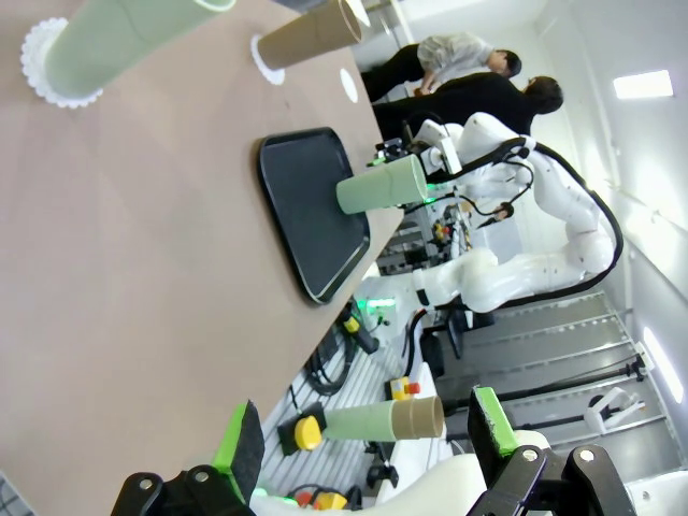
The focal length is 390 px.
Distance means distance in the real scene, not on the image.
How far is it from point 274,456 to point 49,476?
19.14 inches

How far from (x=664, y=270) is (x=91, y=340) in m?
3.965

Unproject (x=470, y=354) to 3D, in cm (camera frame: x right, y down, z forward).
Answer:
(146.4, 102.6, 425.7)

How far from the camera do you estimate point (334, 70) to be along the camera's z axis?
2.970 feet

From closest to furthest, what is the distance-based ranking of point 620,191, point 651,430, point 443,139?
1. point 443,139
2. point 651,430
3. point 620,191

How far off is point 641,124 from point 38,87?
388.9cm

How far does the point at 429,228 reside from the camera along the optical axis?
2.492m

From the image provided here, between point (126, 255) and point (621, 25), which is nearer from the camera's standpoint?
point (126, 255)

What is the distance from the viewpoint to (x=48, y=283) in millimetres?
230

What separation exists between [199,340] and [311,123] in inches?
19.31

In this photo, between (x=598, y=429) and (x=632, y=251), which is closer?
(x=598, y=429)

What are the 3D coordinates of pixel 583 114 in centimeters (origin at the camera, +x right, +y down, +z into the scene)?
(274.6, -171.1, 365.4)

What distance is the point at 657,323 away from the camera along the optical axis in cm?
299.9

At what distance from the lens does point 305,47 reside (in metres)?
0.547

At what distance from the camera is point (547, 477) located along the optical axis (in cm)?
8.0

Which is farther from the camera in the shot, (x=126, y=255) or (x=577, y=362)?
(x=577, y=362)

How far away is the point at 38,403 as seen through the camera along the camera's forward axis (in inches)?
7.84

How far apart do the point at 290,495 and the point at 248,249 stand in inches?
18.60

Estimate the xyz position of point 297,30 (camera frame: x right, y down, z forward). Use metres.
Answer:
(-0.070, -0.363, 0.532)

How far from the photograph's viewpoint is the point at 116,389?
0.264 m

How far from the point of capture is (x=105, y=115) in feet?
0.969

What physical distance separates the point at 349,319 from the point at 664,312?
3635 mm

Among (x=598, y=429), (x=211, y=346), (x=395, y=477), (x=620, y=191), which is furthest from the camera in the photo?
(x=620, y=191)
